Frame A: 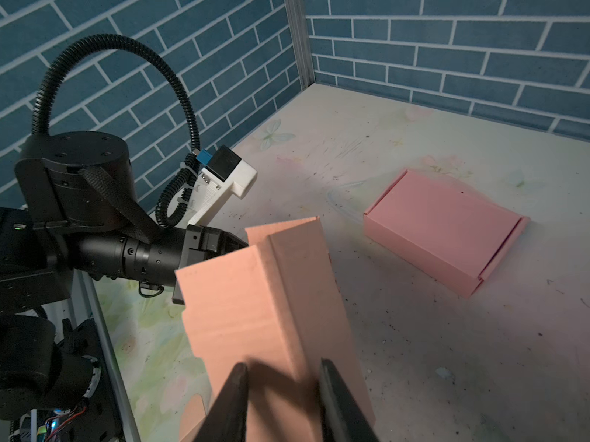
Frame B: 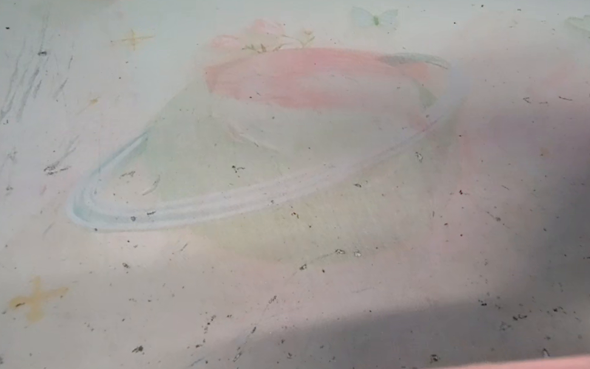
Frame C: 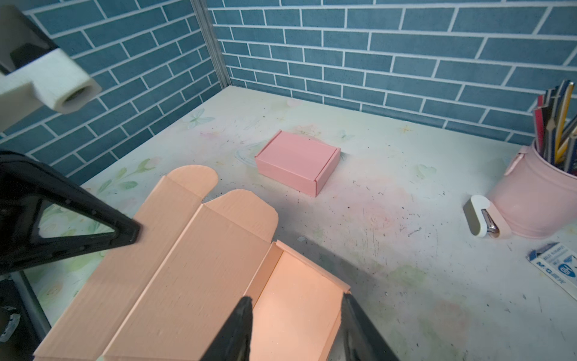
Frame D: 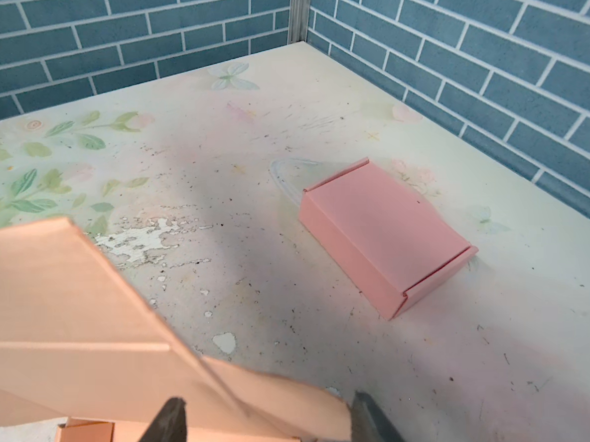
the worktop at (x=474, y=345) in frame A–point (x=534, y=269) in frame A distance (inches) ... 4.7
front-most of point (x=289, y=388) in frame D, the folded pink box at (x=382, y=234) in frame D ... point (x=289, y=388) in frame D
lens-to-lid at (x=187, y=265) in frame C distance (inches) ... 7.8
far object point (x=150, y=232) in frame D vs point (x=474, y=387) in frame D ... point (x=150, y=232) in frame D
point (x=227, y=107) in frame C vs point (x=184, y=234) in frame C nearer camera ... point (x=184, y=234) in frame C
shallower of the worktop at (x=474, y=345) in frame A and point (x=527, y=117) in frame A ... worktop at (x=474, y=345) in frame A
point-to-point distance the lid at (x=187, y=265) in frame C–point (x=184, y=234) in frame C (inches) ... 1.2
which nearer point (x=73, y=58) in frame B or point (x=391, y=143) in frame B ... point (x=391, y=143) in frame B
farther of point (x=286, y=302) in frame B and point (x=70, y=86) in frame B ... point (x=70, y=86) in frame B
